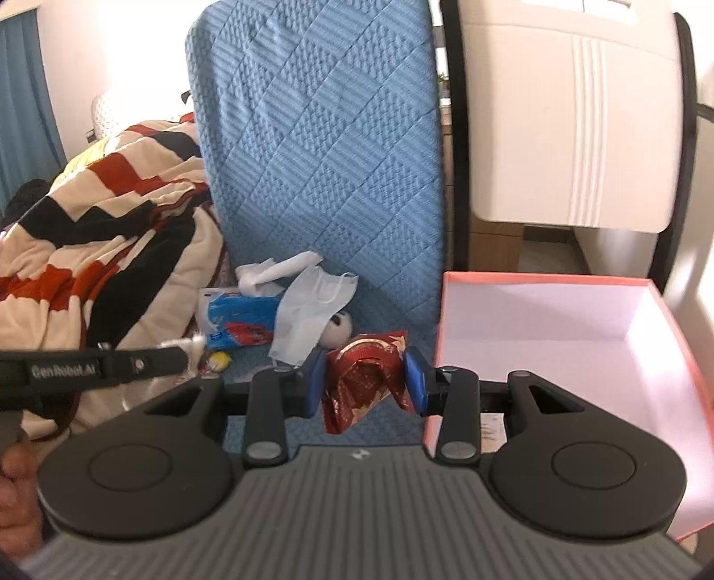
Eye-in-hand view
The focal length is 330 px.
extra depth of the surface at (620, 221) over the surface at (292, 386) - 0.229 meters
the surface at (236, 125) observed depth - 0.408 meters
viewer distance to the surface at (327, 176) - 0.412 meters
